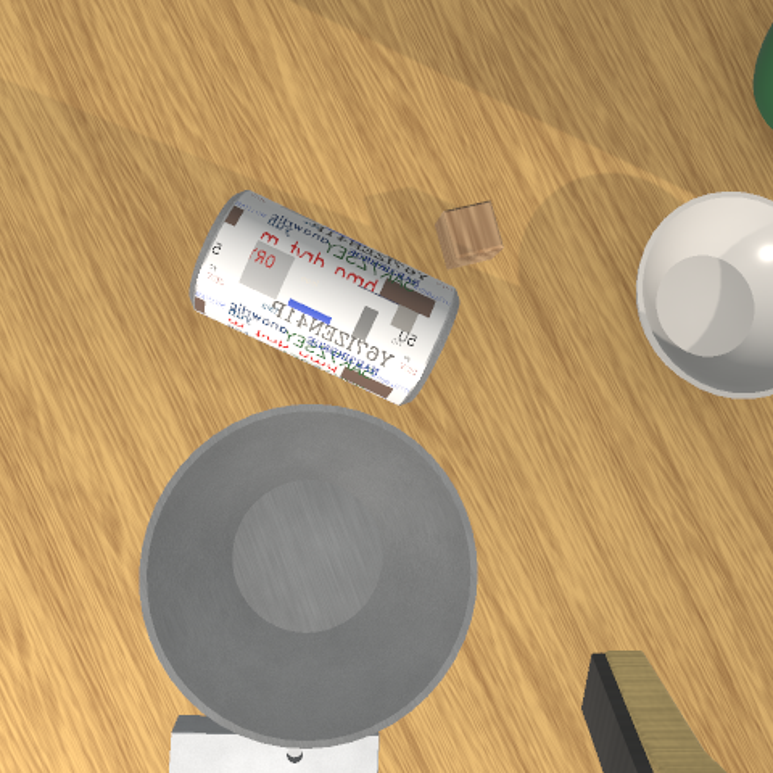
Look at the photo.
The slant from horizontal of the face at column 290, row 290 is 18 degrees.
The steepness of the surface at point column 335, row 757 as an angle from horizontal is 0 degrees.
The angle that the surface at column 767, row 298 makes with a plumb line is 50 degrees.
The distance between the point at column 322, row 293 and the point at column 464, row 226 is 4 inches.
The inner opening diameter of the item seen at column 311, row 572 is 6 inches.
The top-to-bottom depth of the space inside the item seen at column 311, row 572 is 2 inches.
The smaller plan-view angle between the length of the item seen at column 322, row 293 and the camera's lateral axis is 24 degrees.
